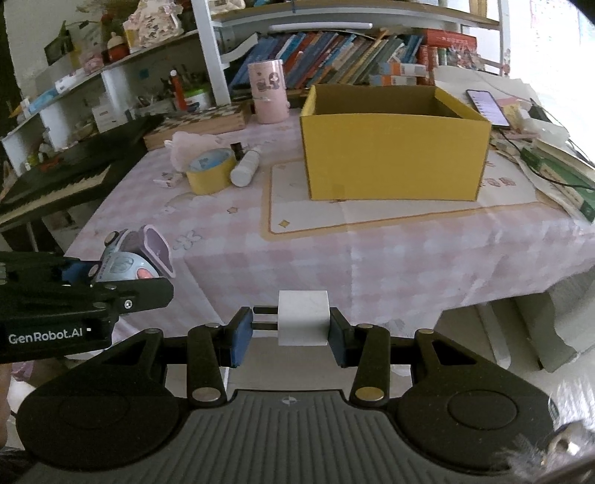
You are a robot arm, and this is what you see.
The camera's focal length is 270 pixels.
> Is there a white plug adapter in this image?
Yes
> Find the depth of the point at [186, 152]. In inches, please.
18.0
> What's the camera's distance to the yellow tape roll (inches)?
15.8
